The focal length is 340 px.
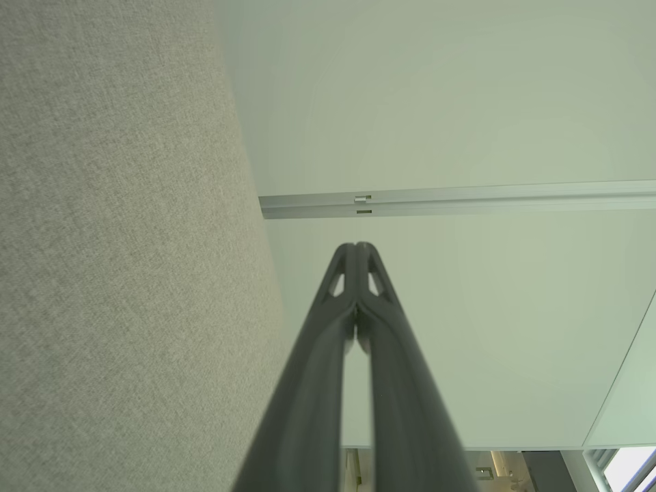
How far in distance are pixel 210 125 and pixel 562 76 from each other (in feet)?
2.04

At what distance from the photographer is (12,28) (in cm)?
13.3

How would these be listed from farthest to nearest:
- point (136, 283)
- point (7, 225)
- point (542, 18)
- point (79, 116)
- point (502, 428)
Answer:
point (502, 428) > point (542, 18) > point (136, 283) > point (79, 116) > point (7, 225)

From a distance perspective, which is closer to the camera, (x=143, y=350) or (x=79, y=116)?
(x=79, y=116)

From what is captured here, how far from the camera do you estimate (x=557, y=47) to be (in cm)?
53.6

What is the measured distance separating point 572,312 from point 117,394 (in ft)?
3.30

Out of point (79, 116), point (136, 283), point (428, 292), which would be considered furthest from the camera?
point (428, 292)

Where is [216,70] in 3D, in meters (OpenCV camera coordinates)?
(-0.107, -0.170, 0.318)

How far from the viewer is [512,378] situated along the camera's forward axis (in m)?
0.98

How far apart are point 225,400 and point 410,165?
55.0 cm

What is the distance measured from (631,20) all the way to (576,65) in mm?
106

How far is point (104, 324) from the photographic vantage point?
180 mm

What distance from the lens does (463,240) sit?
766 millimetres

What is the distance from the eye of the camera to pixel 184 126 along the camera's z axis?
25.5 cm

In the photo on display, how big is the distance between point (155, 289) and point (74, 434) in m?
0.09

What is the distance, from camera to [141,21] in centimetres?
20.9

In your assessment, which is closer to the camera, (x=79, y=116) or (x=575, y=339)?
(x=79, y=116)

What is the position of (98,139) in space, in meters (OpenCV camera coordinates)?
(-0.121, -0.056, 0.176)

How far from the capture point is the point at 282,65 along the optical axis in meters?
0.61

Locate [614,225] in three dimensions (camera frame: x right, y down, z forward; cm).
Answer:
(65.2, -4.5, 70.6)

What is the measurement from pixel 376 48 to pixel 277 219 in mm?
415

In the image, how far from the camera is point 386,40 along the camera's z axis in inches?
22.28

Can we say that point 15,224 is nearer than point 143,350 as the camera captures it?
Yes
